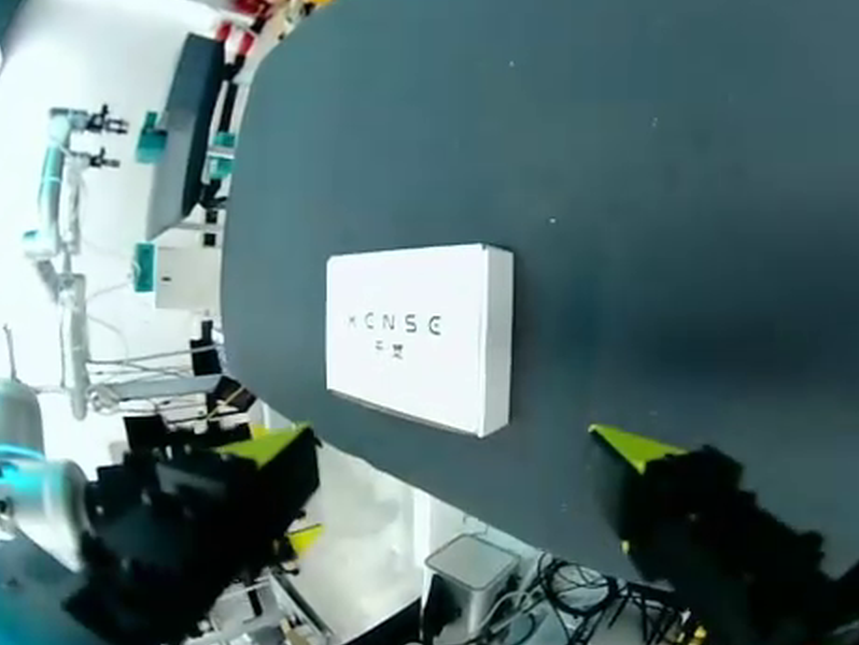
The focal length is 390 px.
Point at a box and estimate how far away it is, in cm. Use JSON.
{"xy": [424, 333], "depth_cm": 32.5}
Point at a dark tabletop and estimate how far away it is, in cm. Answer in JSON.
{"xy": [699, 139], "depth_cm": 21.9}
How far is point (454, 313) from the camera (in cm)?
30.5
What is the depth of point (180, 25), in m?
2.227
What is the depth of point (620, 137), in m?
0.258
